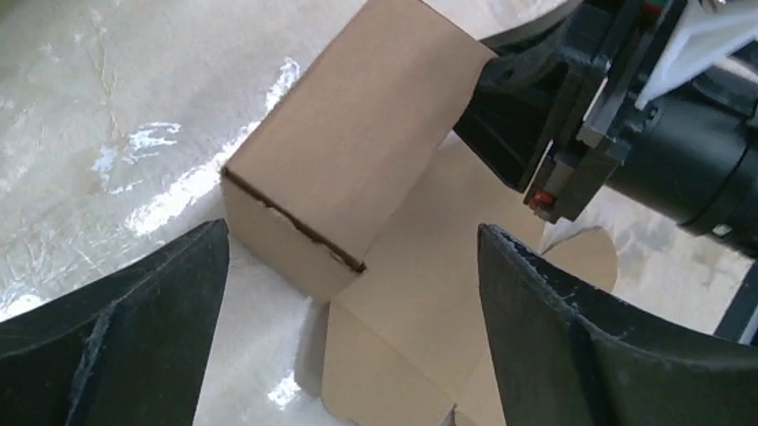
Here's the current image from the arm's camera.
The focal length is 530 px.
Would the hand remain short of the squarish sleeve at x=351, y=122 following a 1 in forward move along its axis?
yes
